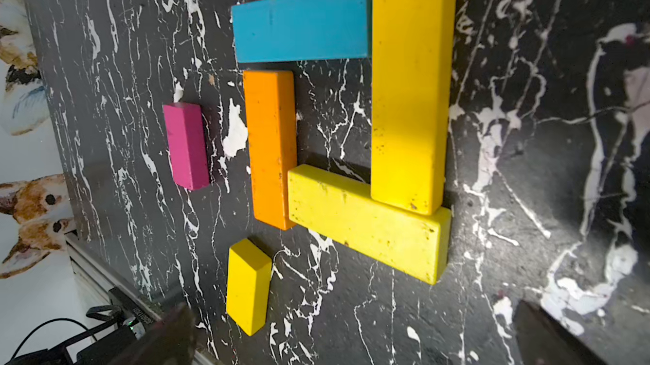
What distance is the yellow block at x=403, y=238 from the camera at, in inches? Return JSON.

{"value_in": 6}

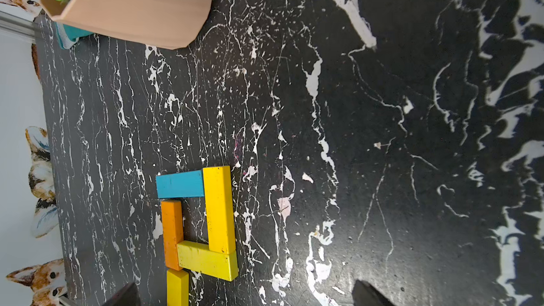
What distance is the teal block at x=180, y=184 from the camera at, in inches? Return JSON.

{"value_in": 11}

